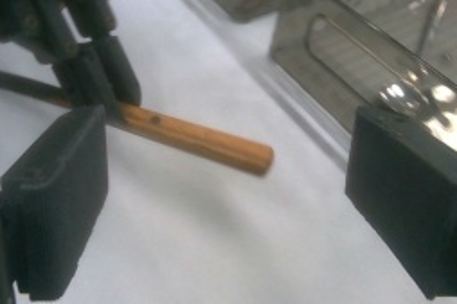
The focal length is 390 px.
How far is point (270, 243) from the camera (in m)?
0.207
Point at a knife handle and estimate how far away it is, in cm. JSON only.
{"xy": [202, 141], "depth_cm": 19.4}
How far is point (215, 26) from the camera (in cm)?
32.4
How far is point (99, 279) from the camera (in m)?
0.189
